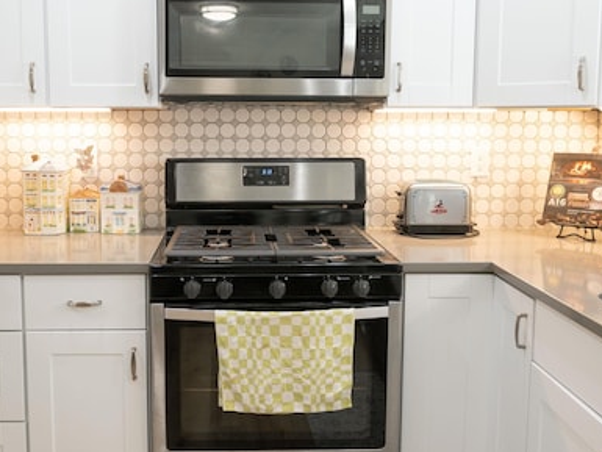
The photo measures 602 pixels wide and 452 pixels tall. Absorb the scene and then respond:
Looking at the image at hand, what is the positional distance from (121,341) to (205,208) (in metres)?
0.69

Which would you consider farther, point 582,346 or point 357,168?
point 357,168

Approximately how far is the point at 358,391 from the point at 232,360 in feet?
1.42

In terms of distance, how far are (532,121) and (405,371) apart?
121cm

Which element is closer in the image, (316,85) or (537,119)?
(316,85)

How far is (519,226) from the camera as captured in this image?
2.78 meters

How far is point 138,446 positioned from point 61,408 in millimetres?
277

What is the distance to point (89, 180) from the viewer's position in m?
2.56

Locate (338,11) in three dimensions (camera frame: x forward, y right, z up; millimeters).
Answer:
(2214, 129, 740)

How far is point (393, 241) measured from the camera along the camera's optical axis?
8.02 feet

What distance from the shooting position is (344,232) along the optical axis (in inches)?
97.1

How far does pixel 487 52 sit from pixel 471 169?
1.80ft

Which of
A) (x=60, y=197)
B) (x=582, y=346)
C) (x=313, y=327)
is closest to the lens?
(x=582, y=346)

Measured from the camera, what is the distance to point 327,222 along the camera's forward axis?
260 centimetres

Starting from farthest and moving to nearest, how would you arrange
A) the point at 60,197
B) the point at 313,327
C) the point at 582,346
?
the point at 60,197 > the point at 313,327 > the point at 582,346

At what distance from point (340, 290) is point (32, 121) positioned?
142 cm

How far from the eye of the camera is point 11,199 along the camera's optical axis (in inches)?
100

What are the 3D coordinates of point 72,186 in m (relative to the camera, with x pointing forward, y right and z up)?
(2.58, -0.94, 0.16)

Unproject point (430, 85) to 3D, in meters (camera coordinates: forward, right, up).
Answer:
(2.37, 0.47, 0.51)

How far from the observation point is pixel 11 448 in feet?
6.78

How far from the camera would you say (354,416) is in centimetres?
213

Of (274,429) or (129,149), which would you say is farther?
(129,149)

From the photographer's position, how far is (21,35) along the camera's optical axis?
2172 mm
